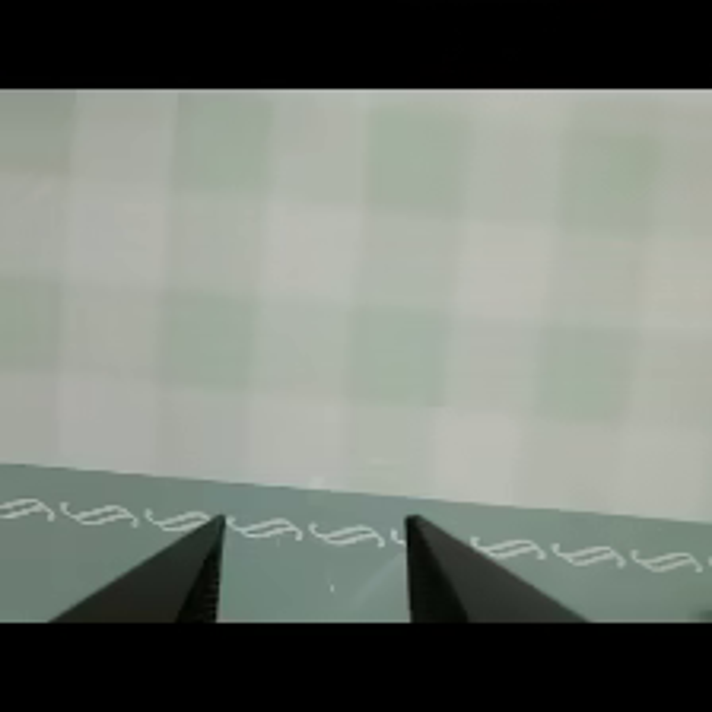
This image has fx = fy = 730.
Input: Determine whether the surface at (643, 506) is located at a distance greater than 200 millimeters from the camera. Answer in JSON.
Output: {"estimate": true}
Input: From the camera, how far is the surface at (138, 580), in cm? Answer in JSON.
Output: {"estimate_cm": 14.8}
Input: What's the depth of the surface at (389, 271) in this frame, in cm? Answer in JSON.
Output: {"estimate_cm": 31.7}
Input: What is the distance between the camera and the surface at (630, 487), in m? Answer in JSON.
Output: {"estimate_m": 0.328}
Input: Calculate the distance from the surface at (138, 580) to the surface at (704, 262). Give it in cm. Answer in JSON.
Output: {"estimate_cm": 28.4}
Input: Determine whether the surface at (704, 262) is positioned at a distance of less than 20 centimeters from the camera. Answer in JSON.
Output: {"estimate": false}
